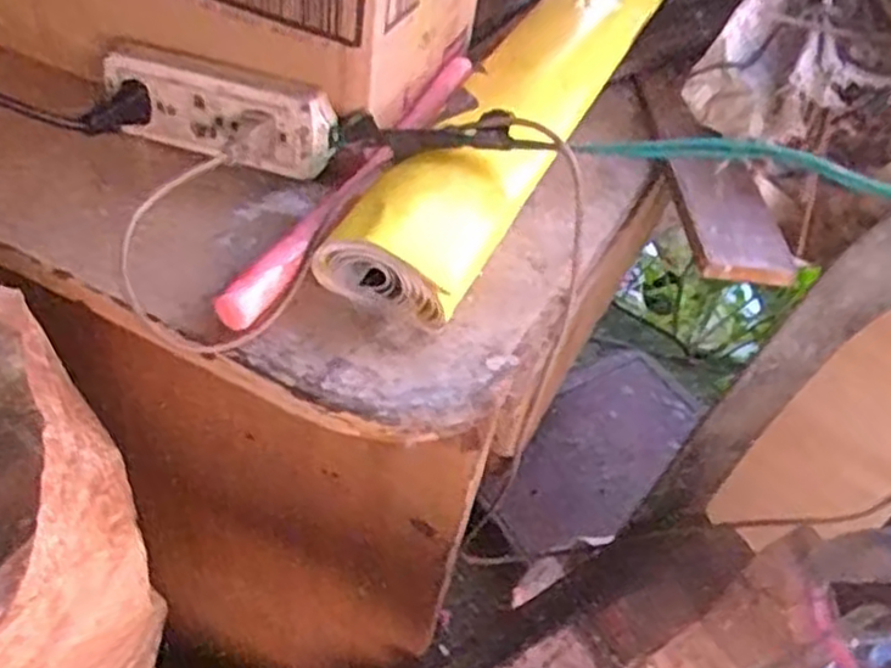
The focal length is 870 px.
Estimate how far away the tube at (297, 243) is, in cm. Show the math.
Edges: (471, 71), (222, 324)
Real span: about 19.9 cm
Apparent span = sqrt((471 - 222)^2 + (324 - 71)^2) = 355 px
Depth = focal length * real span / apparent span = 870 * 19.9 / 355 = 48.8 cm
